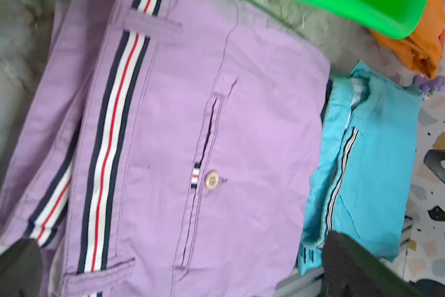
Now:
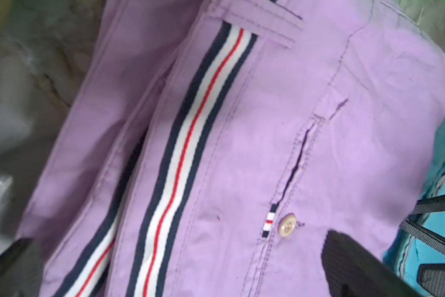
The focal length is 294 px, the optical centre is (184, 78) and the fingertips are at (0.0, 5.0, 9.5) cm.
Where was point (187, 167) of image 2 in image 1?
[117, 126]
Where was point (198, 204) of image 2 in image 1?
[131, 154]
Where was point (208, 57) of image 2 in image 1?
[118, 53]
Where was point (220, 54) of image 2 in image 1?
[126, 50]
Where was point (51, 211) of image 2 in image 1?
[27, 161]
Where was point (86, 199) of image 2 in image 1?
[49, 148]
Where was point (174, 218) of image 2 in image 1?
[113, 163]
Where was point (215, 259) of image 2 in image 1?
[151, 199]
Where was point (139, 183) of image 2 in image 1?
[83, 135]
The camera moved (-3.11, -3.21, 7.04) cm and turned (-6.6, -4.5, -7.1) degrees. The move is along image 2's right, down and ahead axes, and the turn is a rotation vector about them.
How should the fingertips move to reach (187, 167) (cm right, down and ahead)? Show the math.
In image 1: (117, 126)
Lens distortion: small
With the camera's turn undone = (117, 126) rotated by (6.6, 4.5, 7.1) degrees = (138, 84)
Disparity in y = 84 - 167 = -83 px
Pixels from centre = 84 - 78 = 6 px
Depth = (focal length × move down - pixels from centre × move ahead) / disparity = (294 × (-3.21) - 6 × 7.04) / (-83) = (-943.74 - 42.24) / (-83) = -985.98 / (-83) = 11.9 cm
Right of the camera ≈ 0.1 cm
Down from the camera ≈ 3.4 cm
Offset = (right, down, depth) - fingertips = (0.1, 3.4, 11.9) - (0.0, 5.0, 9.5) = (0.1, -1.6, 2.4) cm
Between the fingers? no
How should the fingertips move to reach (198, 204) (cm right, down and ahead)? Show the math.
In image 1: (131, 154)
Lens distortion: small
With the camera's turn undone = (131, 154) rotated by (6.6, 4.5, 7.1) degrees = (149, 113)
Disparity in y = 113 - 204 = -91 px
Pixels from centre = 113 - 78 = 35 px
Depth = (focal length × move down - pixels from centre × move ahead) / disparity = (294 × (-3.21) - 35 × 7.04) / (-91) = (-943.74 - 246.4) / (-91) = -1190.14 / (-91) = 13.1 cm
Right of the camera ≈ 0.6 cm
Down from the camera ≈ 5.2 cm
Offset = (right, down, depth) - fingertips = (0.6, 5.2, 13.1) - (0.0, 5.0, 9.5) = (0.6, 0.2, 3.6) cm
Between the fingers? no
